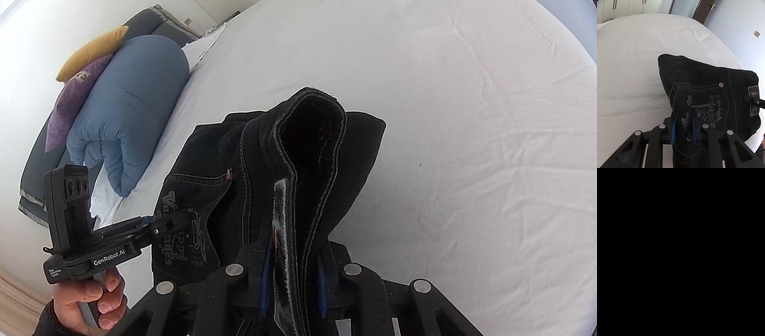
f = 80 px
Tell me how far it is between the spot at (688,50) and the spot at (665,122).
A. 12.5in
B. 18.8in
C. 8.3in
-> A
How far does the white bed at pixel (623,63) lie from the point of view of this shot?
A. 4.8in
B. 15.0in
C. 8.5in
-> C
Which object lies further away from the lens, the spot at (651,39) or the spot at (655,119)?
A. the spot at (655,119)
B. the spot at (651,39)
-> B
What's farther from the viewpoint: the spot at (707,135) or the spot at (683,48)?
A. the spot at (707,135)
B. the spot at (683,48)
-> B
